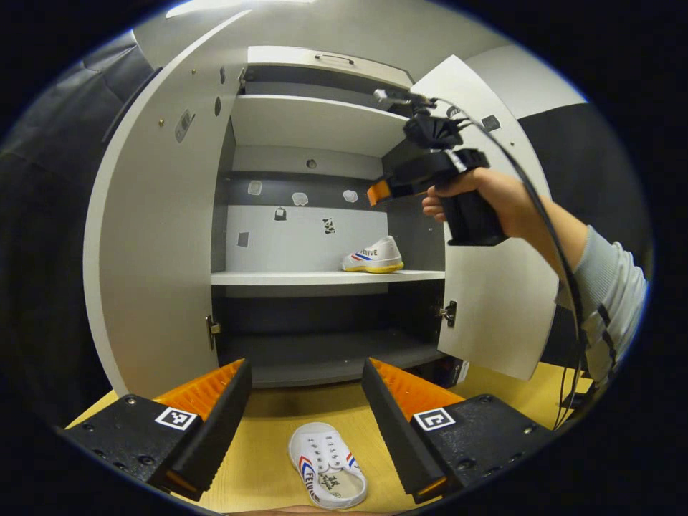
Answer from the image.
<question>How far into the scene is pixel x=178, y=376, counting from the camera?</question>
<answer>approximately 14.5 cm</answer>
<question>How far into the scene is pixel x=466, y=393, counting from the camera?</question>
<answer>approximately 39.4 cm</answer>
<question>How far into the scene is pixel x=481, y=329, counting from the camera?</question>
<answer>approximately 33.2 cm</answer>
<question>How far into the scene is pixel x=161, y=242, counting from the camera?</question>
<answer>approximately 14.4 cm</answer>
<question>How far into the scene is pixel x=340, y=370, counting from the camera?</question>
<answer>approximately 35.1 cm</answer>
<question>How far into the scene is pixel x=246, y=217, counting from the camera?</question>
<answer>approximately 53.5 cm</answer>
